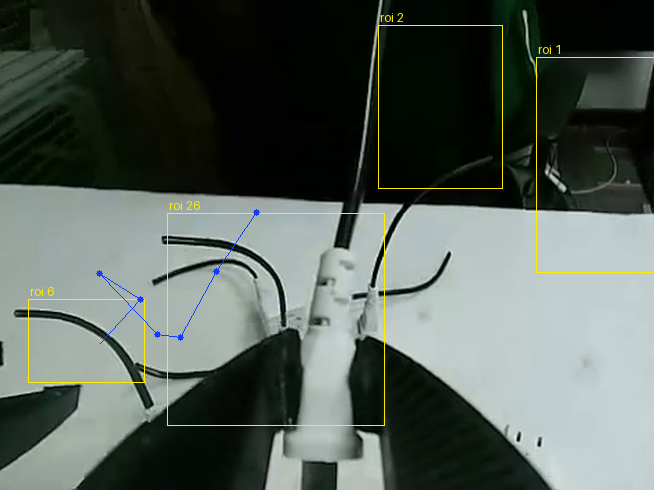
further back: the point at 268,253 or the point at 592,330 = point at 268,253
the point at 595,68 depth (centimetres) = 154.3
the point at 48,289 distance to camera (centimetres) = 55.2
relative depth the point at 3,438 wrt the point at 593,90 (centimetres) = -135.4
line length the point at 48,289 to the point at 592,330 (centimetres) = 44.1
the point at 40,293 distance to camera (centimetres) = 55.1
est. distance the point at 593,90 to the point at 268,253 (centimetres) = 132.4
